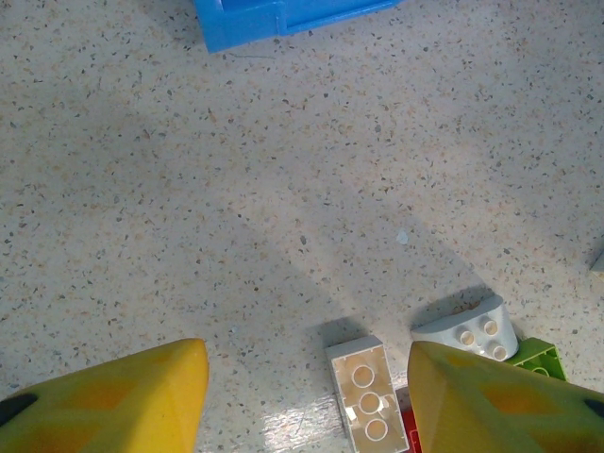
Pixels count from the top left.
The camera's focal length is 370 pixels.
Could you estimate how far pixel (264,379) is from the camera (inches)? Maybe 8.8in.
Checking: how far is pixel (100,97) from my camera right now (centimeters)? Around 21.5cm.
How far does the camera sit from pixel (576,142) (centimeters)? Close to 25.0cm.
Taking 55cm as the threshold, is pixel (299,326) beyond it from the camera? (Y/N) N
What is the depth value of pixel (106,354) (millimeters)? I'd say 213mm.
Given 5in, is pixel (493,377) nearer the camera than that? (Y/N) Y
